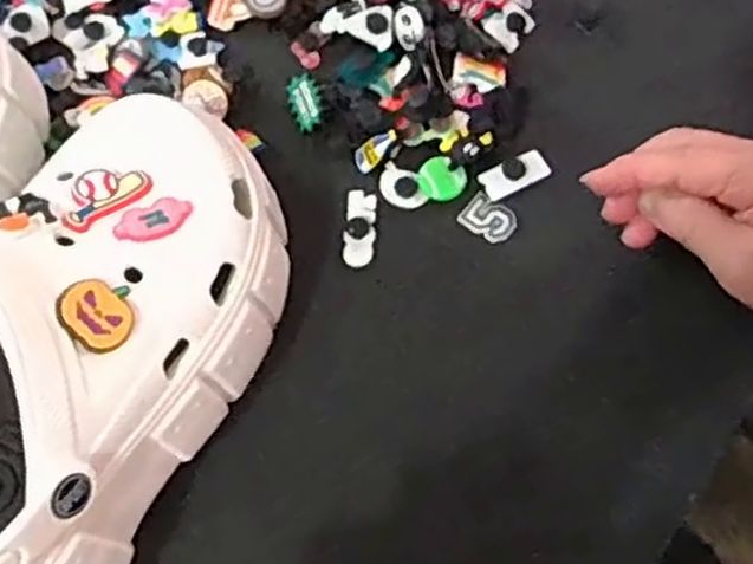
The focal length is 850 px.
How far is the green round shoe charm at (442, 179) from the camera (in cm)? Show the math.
Edges: (417, 179), (468, 179)
True size ~ 2.5 cm
Size in the image = 468 - 417 = 51 px
Distance from the camera = focal length * true size / size in the image = 850 * 2.5 / 51 = 41.7 cm
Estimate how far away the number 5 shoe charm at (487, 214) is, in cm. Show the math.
Edges: (466, 203), (514, 234)
True size ~ 2.8 cm
Size in the image = sqrt((514 - 466)**2 + (234 - 203)**2) = 57 px
Distance from the camera = focal length * true size / size in the image = 850 * 2.8 / 57 = 41.8 cm
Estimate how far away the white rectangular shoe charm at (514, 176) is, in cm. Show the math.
Edges: (484, 191), (546, 161)
True size ~ 3.5 cm
Size in the image = sqrt((546 - 484)**2 + (191 - 161)**2) = 69 px
Distance from the camera = focal length * true size / size in the image = 850 * 3.5 / 69 = 43.1 cm
